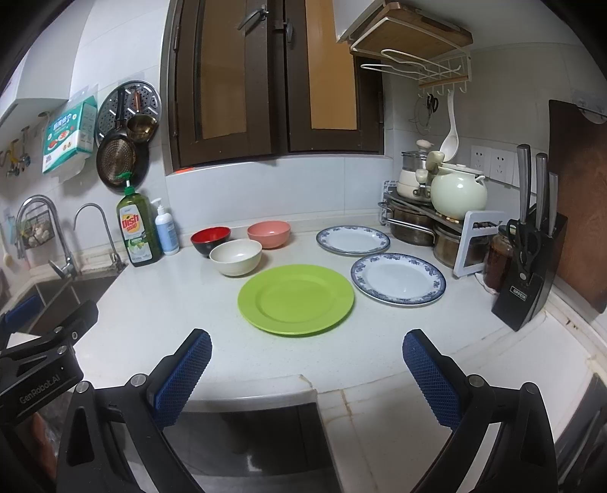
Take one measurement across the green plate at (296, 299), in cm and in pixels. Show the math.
Physical size ~ 21.1 cm
Edge pixels: (237, 300), (354, 300)
Size in the image = 354 - 237 = 117 px
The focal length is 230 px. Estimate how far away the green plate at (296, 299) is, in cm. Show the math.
Depth = focal length * physical size / size in the image = 230 * 21.1 / 117 = 41.5 cm
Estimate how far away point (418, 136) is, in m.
0.641
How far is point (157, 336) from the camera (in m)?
0.340
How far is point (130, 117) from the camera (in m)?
0.461
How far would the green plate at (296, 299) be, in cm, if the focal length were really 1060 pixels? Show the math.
Depth = focal length * physical size / size in the image = 1060 * 21.1 / 117 = 191.2 cm
